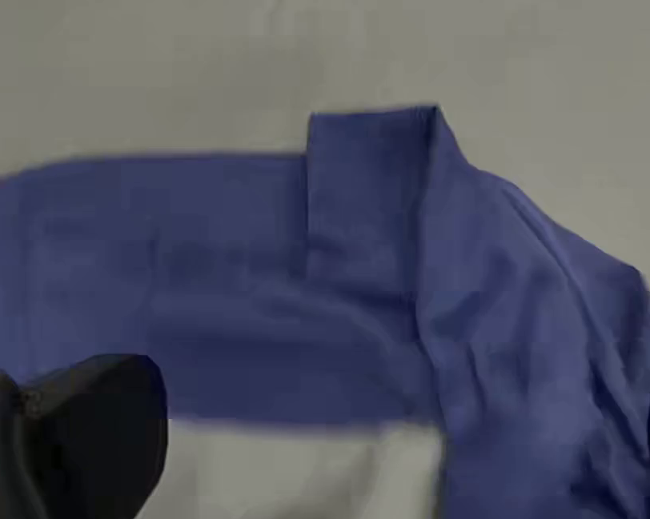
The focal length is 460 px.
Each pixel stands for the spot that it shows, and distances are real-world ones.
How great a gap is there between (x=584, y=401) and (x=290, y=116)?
0.19 meters

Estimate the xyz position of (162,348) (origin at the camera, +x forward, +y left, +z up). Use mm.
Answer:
(169, 62, -36)

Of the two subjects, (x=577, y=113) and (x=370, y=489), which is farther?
(x=577, y=113)

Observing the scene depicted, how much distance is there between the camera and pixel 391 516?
0.539ft

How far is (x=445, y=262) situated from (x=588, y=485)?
12.4cm

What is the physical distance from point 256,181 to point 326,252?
0.04 meters

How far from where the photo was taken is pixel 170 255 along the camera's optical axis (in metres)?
0.18

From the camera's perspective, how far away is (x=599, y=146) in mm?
225

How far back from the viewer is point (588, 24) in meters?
0.26

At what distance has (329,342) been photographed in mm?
178

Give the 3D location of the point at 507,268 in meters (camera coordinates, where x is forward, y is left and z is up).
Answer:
(0.191, -0.079, -0.006)

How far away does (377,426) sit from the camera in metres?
0.17

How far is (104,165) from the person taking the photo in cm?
18.1

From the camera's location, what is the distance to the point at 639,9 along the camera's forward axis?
0.901 feet

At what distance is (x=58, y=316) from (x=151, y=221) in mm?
55

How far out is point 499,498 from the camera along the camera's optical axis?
0.540 feet

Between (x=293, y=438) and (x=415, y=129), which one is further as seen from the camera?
(x=415, y=129)

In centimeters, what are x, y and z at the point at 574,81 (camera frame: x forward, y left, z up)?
(23.6, -15.4, 10.5)

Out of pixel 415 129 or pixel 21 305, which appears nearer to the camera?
pixel 21 305

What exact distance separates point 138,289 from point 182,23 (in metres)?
0.13

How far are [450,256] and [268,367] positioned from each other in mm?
87
